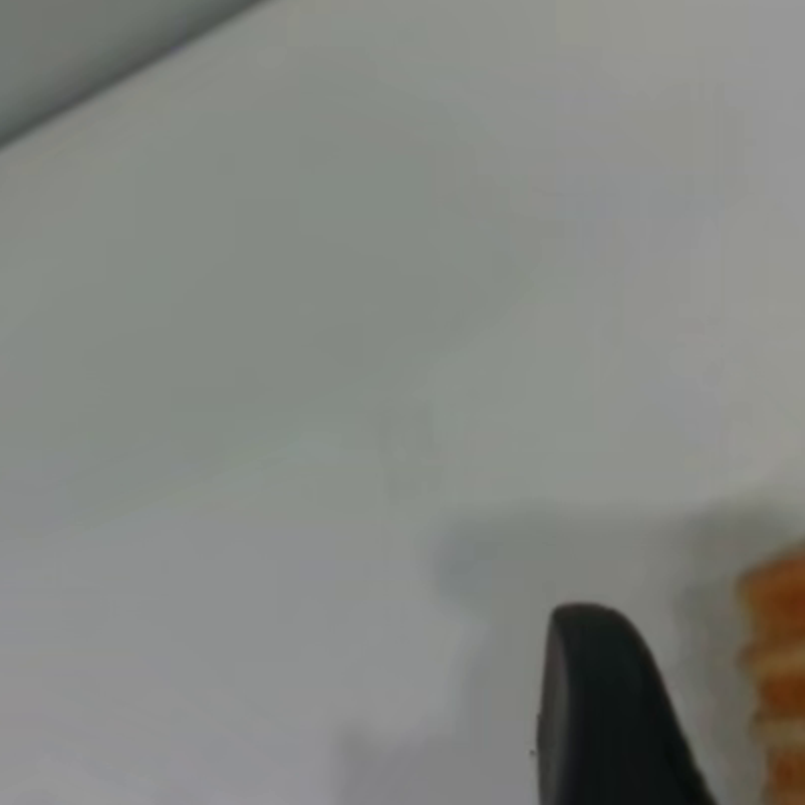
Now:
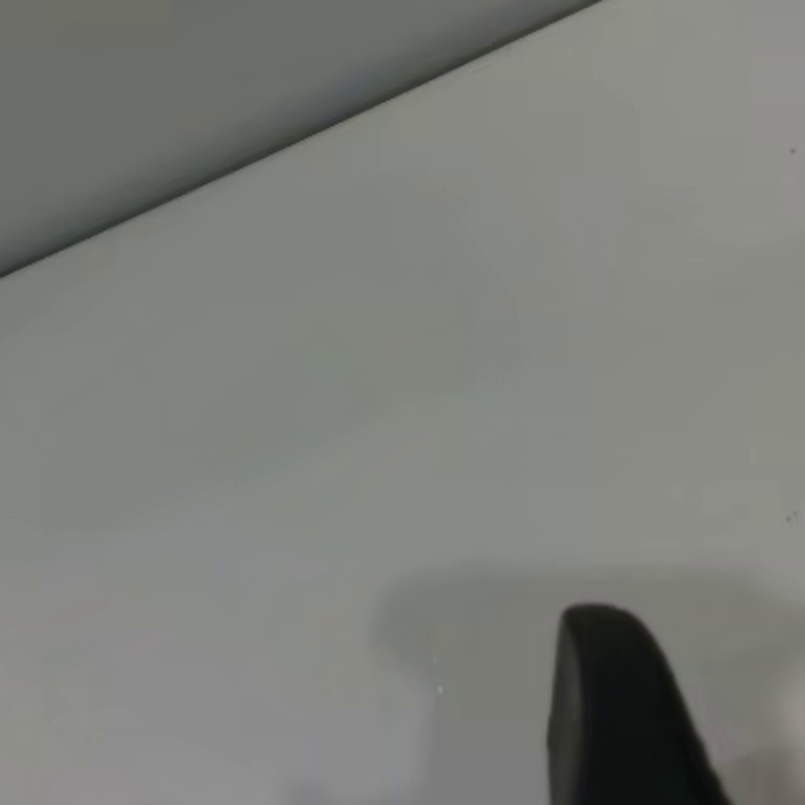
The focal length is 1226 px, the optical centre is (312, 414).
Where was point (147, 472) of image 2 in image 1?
[166, 307]
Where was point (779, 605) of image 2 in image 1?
[749, 368]
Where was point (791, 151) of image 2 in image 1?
out of view
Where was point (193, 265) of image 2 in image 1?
[194, 114]
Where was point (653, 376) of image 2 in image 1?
[626, 173]
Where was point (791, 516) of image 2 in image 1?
[758, 288]
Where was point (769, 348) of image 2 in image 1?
[733, 136]
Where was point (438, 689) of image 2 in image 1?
[442, 473]
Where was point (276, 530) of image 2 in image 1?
[287, 348]
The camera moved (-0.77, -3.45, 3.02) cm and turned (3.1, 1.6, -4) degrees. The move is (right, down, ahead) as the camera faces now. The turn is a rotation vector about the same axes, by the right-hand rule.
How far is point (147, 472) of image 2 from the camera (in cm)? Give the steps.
Same point in image 1: (166, 307)
Lens distortion: small
Corrected for the turn = (166, 307) rotated by (-3.1, -1.6, 4) degrees = (137, 362)
Disparity in y = 362 - 472 = -110 px
Pixels from centre = 362 - 414 = -52 px
Depth = (focal length * move down - pixels from centre * move ahead) / disparity = (1226 * (-3.45) - (-52) * 3.02) / (-110) = (-4229.7 - (-157.04)) / (-110) = -4072.66 / (-110) = 37.0 cm
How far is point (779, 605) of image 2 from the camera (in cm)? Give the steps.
Same point in image 1: (749, 368)
Lens distortion: small
Corrected for the turn = (749, 368) rotated by (-3.1, -1.6, 4) degrees = (711, 464)
Disparity in y = 464 - 605 = -141 px
Pixels from centre = 464 - 414 = 50 px
Depth = (focal length * move down - pixels from centre * move ahead) / disparity = (1226 * (-3.45) - 50 * 3.02) / (-141) = (-4229.7 - 151) / (-141) = -4380.7 / (-141) = 31.1 cm
